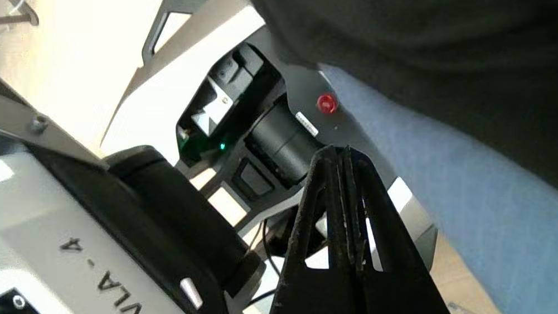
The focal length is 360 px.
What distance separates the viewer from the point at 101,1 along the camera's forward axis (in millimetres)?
1030

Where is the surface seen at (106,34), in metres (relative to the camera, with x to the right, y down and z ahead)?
(-0.486, -0.346, 1.055)

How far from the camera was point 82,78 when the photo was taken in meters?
1.144

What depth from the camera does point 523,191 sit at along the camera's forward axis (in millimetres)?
94

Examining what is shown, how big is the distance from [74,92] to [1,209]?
1.118 metres

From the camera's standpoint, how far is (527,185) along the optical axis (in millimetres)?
92

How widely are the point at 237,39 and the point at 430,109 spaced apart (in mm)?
484

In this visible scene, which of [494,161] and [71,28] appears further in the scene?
[71,28]

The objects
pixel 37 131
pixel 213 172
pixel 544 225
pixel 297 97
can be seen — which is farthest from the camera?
pixel 213 172

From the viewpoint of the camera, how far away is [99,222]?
0.782 feet

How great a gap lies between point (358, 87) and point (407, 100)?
1.8 centimetres

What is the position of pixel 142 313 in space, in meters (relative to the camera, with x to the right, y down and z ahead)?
(-0.081, 0.093, 0.216)

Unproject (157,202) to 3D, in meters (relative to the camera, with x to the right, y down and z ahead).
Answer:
(-0.102, 0.038, 0.309)

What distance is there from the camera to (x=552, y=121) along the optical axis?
8.5 cm

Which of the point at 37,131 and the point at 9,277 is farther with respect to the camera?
the point at 37,131

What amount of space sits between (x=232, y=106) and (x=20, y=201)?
45.5 centimetres

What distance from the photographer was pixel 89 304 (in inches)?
7.77

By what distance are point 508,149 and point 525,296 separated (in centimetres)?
5.6

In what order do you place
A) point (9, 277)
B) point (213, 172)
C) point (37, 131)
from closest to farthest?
1. point (9, 277)
2. point (37, 131)
3. point (213, 172)

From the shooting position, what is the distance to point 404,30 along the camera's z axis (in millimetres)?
95

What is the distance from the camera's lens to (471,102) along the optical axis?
0.093 m

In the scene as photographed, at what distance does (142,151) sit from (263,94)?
1.045 ft

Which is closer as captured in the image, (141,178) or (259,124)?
(141,178)
